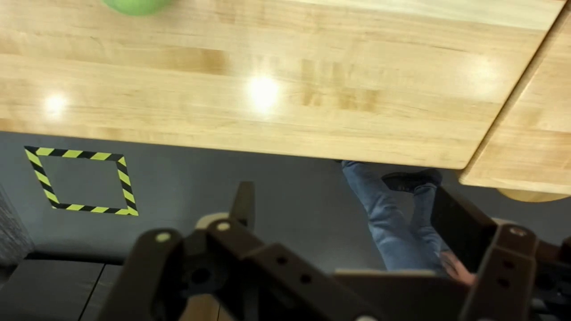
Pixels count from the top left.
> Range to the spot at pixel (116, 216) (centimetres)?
178 centimeters
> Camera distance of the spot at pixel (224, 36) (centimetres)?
31 centimeters
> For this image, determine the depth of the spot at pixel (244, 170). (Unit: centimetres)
157 centimeters
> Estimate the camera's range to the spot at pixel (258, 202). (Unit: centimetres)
171 centimeters
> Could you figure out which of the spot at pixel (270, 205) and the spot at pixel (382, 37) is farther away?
the spot at pixel (270, 205)
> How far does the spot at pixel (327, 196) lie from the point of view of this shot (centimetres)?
168 centimeters
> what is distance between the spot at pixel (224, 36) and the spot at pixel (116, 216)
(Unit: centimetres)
176 centimeters
